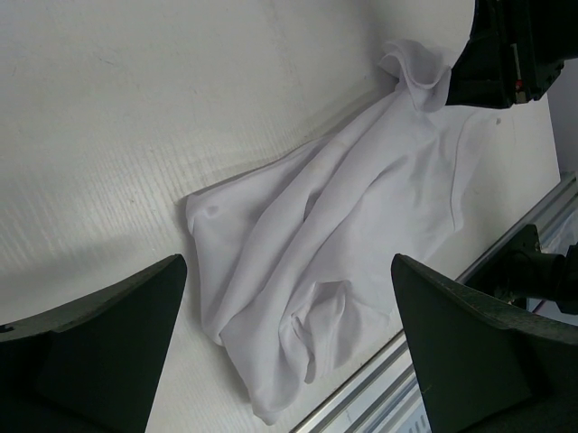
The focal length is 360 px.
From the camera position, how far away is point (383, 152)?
32.6 centimetres

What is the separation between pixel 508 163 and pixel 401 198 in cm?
24.9

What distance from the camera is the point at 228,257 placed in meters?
0.25

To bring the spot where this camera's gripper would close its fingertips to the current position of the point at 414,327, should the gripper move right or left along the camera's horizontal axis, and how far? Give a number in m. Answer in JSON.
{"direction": "right", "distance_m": 0.045}

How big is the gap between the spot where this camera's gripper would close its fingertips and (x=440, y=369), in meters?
0.07

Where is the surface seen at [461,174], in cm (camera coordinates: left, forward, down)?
(-21.1, 43.8, -5.9)

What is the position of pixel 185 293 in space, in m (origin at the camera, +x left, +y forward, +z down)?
(0.074, 0.247, 0.050)

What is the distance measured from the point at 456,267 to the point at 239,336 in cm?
31.4

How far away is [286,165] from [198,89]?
8.7cm

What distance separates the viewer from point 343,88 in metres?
0.33

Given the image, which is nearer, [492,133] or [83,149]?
[83,149]

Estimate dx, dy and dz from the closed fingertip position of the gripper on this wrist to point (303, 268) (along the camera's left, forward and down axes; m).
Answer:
(-0.011, 0.105, 0.016)

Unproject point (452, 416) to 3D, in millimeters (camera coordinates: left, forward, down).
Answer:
(-44, 95, 53)

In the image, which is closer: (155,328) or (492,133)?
(155,328)

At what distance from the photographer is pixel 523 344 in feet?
0.21

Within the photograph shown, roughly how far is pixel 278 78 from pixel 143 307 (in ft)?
0.76

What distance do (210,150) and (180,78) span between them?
0.173ft

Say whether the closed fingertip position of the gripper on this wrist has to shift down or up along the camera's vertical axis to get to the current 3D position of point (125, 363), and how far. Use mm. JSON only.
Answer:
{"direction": "down", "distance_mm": 22}

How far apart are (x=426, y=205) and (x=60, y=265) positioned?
0.35 meters

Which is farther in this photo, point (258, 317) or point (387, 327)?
point (387, 327)

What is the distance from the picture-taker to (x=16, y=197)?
0.634 ft

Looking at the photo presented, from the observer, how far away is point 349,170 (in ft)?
0.98

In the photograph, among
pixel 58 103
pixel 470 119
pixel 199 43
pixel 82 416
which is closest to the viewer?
pixel 82 416

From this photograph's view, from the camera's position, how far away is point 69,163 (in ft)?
0.68

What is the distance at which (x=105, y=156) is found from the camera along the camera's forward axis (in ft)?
0.71

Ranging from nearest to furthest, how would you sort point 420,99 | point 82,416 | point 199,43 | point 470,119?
point 82,416, point 199,43, point 420,99, point 470,119

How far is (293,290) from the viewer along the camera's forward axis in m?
0.25
